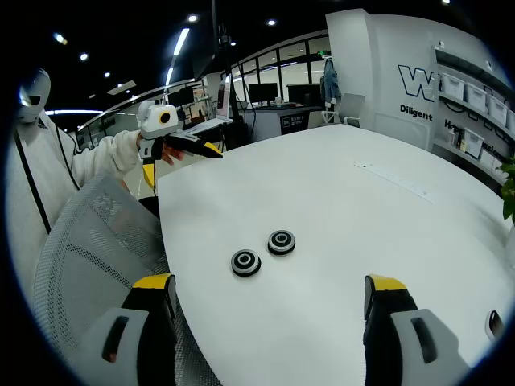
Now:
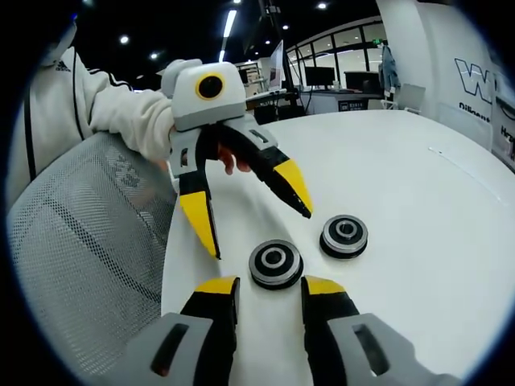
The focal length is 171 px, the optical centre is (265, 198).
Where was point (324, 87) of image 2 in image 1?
[267, 103]
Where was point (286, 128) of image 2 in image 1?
[232, 158]
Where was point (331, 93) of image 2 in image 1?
[274, 109]
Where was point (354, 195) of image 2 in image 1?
[287, 214]
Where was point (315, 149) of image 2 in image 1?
[257, 180]
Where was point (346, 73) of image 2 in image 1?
[289, 86]
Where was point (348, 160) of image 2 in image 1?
[283, 187]
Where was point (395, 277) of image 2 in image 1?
[318, 263]
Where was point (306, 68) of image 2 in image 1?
[251, 85]
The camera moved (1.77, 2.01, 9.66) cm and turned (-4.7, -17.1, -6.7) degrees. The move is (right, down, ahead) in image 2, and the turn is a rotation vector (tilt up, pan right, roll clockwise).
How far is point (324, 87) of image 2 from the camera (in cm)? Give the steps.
Match in image 1: (267, 103)
Lens distortion: too large to triangulate
Estimated depth ~ 218.9 cm
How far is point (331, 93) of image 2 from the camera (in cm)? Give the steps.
Match in image 1: (274, 109)
Lens distortion: too large to triangulate
Estimated depth ~ 173.1 cm
